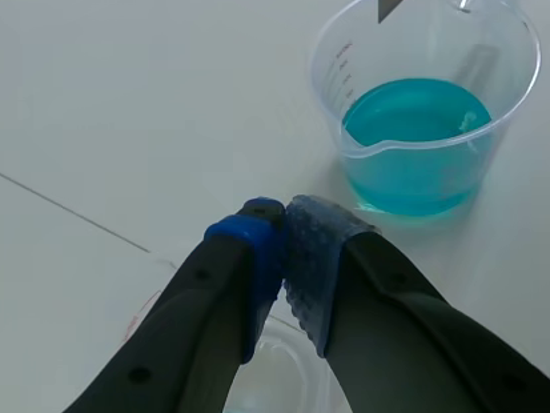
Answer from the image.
[INFO] far object the surface at (x=356, y=31) vs the surface at (x=100, y=145): the surface at (x=100, y=145)
[INFO] far object the surface at (x=372, y=389) vs the surface at (x=481, y=279): the surface at (x=481, y=279)
[INFO] far object the surface at (x=529, y=317) vs the surface at (x=183, y=308): the surface at (x=529, y=317)
[INFO] the surface at (x=356, y=31)–the surface at (x=183, y=308) distance: 21.9 centimeters
[INFO] measured depth of the surface at (x=235, y=223): 11.4 centimeters
[INFO] the surface at (x=481, y=279)–the surface at (x=235, y=223) distance: 18.6 centimeters
